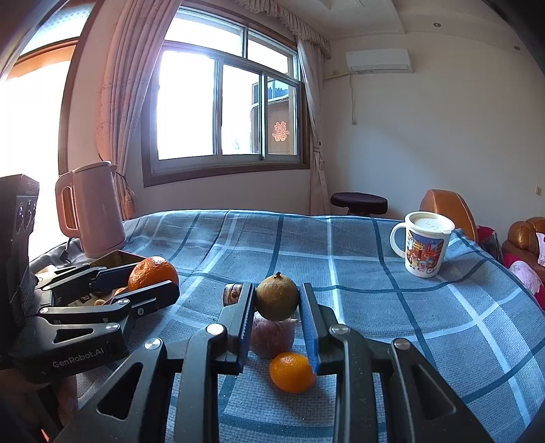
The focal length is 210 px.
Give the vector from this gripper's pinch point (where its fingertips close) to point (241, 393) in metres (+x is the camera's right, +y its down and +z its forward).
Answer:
(-0.030, 0.101, 0.013)

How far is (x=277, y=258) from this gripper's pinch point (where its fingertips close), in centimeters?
25.6

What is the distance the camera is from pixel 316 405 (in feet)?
0.42

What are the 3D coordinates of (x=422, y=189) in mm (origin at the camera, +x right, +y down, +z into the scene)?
(1614, -490, 1840)

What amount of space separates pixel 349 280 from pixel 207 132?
1534 millimetres

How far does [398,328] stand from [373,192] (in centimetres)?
235.0

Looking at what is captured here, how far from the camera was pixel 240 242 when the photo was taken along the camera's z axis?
1.392 ft

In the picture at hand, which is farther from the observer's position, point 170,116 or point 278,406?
point 170,116

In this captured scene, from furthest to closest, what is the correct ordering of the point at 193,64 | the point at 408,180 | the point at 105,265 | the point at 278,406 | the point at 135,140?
the point at 408,180
the point at 193,64
the point at 135,140
the point at 105,265
the point at 278,406

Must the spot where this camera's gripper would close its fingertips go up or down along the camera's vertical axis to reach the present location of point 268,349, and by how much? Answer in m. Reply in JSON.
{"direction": "down", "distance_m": 0.062}

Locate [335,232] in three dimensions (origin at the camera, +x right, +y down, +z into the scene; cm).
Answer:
(12.4, -0.4, 41.6)

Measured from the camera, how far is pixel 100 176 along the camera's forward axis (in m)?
0.36

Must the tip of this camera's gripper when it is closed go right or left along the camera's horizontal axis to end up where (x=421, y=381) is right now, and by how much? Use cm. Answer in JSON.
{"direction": "right", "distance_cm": 5.0}

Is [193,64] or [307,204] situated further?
[307,204]

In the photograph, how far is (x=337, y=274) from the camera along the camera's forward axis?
326mm

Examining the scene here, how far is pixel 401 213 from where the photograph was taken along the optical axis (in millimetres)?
2072

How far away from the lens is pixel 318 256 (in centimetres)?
38.9

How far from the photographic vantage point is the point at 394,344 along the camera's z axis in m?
0.06

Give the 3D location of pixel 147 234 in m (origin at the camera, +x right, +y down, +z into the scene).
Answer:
(-0.330, -0.001, 0.470)

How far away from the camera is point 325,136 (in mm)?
2403

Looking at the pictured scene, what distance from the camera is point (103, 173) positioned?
1.191 ft

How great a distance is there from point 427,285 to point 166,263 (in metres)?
0.37

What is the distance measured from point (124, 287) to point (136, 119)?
1125 mm

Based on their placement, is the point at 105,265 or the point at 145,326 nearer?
the point at 145,326

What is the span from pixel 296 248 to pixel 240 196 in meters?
1.36

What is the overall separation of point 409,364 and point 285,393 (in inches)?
5.31

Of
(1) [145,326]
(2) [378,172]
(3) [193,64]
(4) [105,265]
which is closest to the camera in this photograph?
(1) [145,326]
